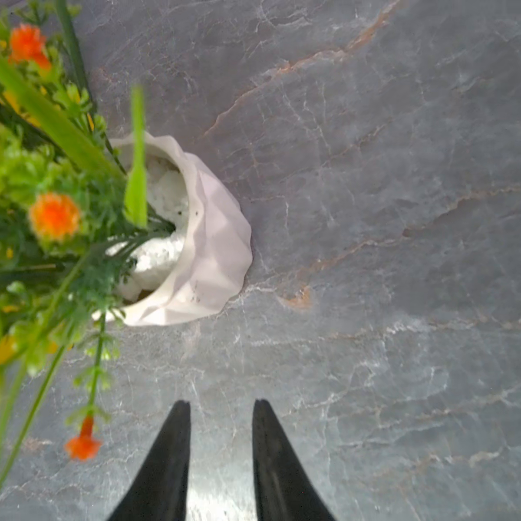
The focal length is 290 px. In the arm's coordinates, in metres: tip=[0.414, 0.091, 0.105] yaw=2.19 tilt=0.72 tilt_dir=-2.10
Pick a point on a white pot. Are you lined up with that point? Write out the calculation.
White pot: pixel (205, 281)
Going straight down, the gripper lands at: (270, 369)
Gap right in the image ≈ -0.019 m
Gap up in the image ≈ 0.046 m
Image right, in the arm's axes = (cos(yaw), sin(yaw)) = (cos(2.19), sin(2.19)) = (-0.580, 0.814)
Image up, in the arm's axes = (-sin(yaw), cos(yaw)) = (-0.814, -0.580)
Move = gap right * image right + gap up * image up = -0.019 * (-0.580, 0.814) + 0.046 * (-0.814, -0.580) = (-0.026, -0.042) m
Target = tip + move = (0.414, 0.091) + (-0.026, -0.042) = (0.388, 0.049) m
Length of the move = sqrt((-0.026)^2 + (-0.042)^2) = 0.049 m
Lined up (within 0.02 m)? 0.049 >= 0.02, so no
